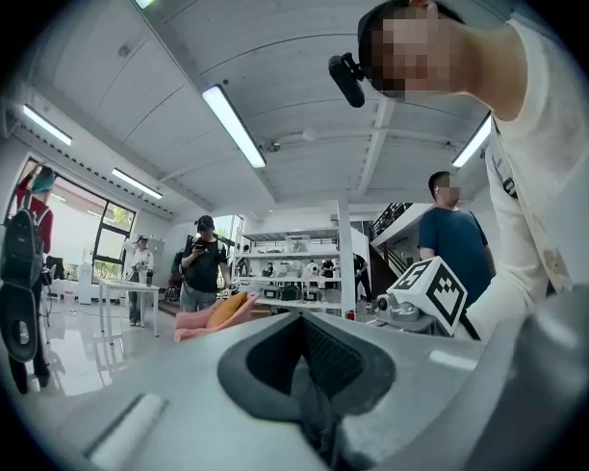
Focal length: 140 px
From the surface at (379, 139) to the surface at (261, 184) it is 2.00 metres.
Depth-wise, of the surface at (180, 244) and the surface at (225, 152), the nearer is the surface at (225, 152).
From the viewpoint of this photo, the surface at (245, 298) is 1.25 metres away.
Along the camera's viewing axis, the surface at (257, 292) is 2.48 metres out.
